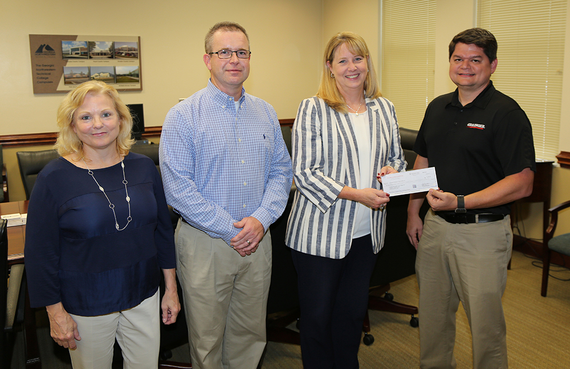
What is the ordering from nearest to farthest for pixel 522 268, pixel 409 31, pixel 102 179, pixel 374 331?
pixel 102 179
pixel 374 331
pixel 522 268
pixel 409 31

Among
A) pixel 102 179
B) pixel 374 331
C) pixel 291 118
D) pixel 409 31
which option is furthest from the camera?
pixel 291 118

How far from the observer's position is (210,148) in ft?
5.83

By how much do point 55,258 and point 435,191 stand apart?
1.52 metres

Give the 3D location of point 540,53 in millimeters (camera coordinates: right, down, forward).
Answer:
(2404, -1235, 4051)

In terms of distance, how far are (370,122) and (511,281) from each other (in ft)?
8.35

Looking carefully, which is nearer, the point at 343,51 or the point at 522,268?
the point at 343,51

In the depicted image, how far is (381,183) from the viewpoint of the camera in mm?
2037

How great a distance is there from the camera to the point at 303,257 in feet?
6.50

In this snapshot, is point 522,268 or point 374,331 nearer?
point 374,331

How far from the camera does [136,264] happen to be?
1.58m

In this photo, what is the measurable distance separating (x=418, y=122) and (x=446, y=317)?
150 inches

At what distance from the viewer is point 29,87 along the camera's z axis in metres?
5.45

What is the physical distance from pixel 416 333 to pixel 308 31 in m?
5.51

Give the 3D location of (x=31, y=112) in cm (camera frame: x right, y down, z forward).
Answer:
(-323, -92, 548)

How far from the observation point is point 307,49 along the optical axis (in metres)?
7.12

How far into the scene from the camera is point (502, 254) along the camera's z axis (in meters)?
1.95

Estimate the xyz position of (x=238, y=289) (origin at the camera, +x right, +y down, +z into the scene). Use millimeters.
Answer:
(-209, 470, 1936)

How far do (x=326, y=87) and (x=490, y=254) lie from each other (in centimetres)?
106

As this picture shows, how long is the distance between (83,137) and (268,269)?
0.95m

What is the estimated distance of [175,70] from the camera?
6.16m

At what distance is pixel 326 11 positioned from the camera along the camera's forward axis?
7.04 m

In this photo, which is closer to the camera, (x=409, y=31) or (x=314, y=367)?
(x=314, y=367)
